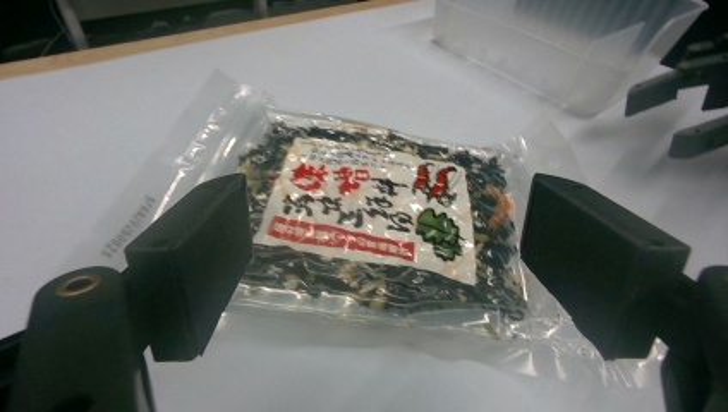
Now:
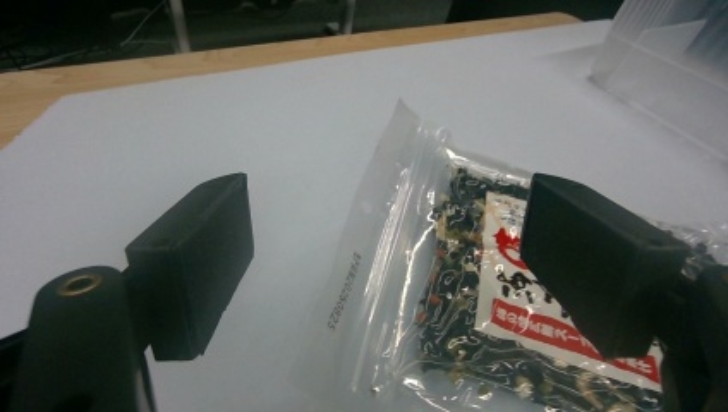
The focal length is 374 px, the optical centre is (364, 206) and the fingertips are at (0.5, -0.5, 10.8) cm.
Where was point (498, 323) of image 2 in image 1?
[275, 235]
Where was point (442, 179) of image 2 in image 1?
[256, 132]
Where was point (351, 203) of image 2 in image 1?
[146, 159]
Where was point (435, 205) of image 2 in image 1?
[242, 152]
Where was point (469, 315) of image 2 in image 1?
[250, 232]
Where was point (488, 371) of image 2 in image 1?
[261, 274]
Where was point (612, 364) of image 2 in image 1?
[373, 252]
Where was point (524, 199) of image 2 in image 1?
[331, 139]
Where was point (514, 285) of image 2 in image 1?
[296, 205]
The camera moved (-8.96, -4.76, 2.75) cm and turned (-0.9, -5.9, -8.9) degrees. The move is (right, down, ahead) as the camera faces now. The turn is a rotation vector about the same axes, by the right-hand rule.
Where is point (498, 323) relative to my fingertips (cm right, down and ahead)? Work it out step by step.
In image 1: (275, 235)
Lens distortion: small
Corrected for the turn = (275, 235) rotated by (0.9, 5.9, 8.9) degrees = (312, 218)
Shift in x = 312 - 498 = -186 px
Pixels from centre = 312 - 364 = -52 px
Depth = (focal length * move right - pixels from centre * move ahead) / shift = (374 * (-8.96) - (-52) * 2.75) / (-186) = (-3351.04 - (-143)) / (-186) = -3208.04 / (-186) = 17.2 cm
Right of the camera = (x - centre x) * depth / focal length = (498 - 364) * 17.2 / 374 = 6.2 cm
Down from the camera = (y - centre y) * depth / focal length = (323 - 206) * 17.2 / 374 = 5.4 cm
From the fingertips = (right, down, depth) - fingertips = (6.2, 5.4, 17.2) - (0.5, -0.5, 10.8) = (5.7, 5.9, 6.4) cm
Is that point where the fingertips would close? no
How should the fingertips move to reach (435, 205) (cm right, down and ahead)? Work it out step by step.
In image 1: (242, 152)
Lens distortion: small
Corrected for the turn = (242, 152) rotated by (0.9, 5.9, 8.9) degrees = (293, 133)
Shift in x = 293 - 435 = -142 px
Pixels from centre = 293 - 364 = -71 px
Depth = (focal length * move right - pixels from centre * move ahead) / shift = (374 * (-8.96) - (-71) * 2.75) / (-142) = (-3351.04 - (-195.25)) / (-142) = -3155.79 / (-142) = 22.2 cm
Right of the camera = (x - centre x) * depth / focal length = (435 - 364) * 22.2 / 374 = 4.2 cm
Down from the camera = (y - centre y) * depth / focal length = (205 - 206) * 22.2 / 374 = -0.1 cm
From the fingertips = (right, down, depth) - fingertips = (4.2, -0.1, 22.2) - (0.5, -0.5, 10.8) = (3.7, 0.4, 11.4) cm
Is that point where the fingertips would close? no
